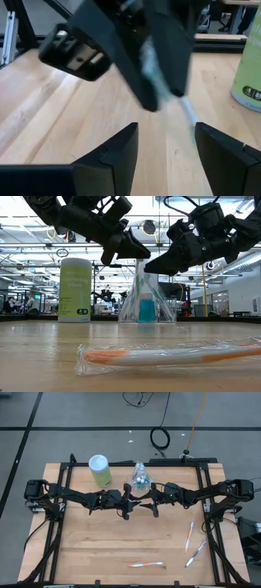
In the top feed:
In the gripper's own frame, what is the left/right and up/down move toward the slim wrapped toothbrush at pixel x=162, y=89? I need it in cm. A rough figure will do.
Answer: left: 0 cm and up: 3 cm
